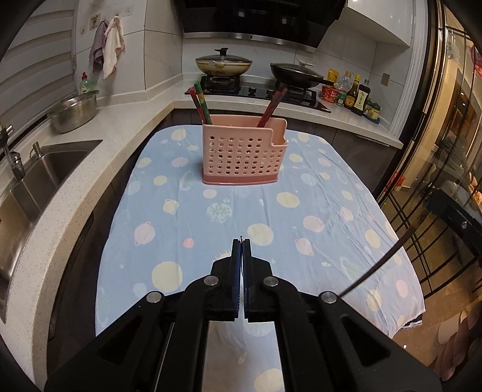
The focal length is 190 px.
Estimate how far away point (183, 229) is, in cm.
32.6
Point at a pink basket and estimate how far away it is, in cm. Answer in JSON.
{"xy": [240, 153], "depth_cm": 37.6}
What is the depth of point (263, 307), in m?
0.066
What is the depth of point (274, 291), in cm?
7.2
